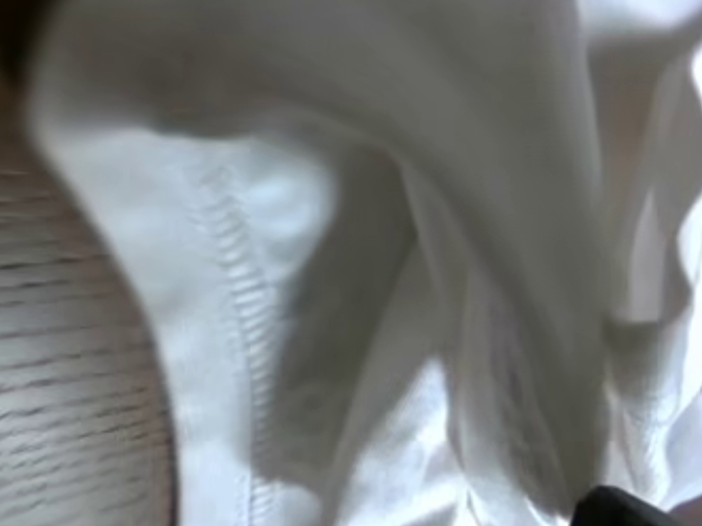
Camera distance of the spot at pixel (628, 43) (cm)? Estimated at 14.3 centimetres.
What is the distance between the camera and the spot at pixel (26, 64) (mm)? 84 millimetres, roughly.
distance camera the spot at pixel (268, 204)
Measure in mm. Estimated at 112 millimetres.
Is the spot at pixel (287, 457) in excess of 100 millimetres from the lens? yes
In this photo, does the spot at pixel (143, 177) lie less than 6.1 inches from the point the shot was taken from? yes
